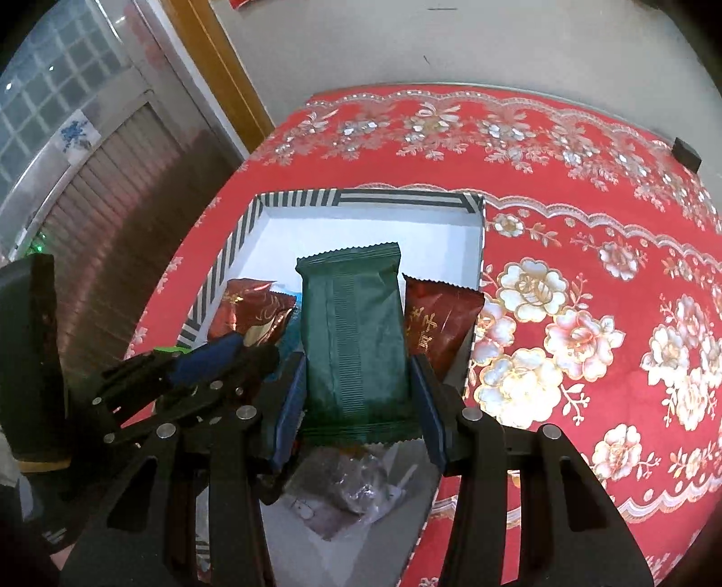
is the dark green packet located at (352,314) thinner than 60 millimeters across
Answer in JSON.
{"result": true}

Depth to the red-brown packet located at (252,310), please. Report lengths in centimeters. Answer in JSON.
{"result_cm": 21.0}

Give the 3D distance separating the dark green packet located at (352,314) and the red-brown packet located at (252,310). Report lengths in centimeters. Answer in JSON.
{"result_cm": 12.0}

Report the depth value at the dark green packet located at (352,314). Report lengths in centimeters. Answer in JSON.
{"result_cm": 12.2}

